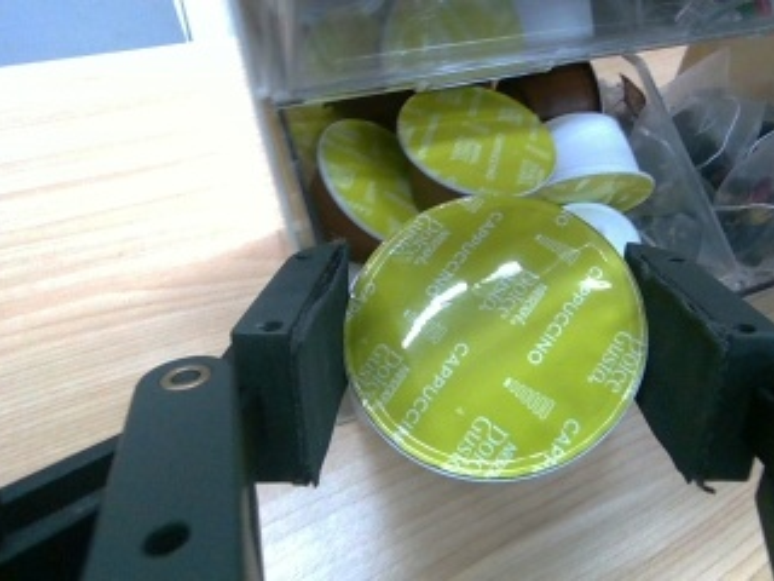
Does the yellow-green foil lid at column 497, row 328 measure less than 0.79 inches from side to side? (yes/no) no
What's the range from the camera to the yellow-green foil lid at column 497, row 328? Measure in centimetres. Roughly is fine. about 8 centimetres
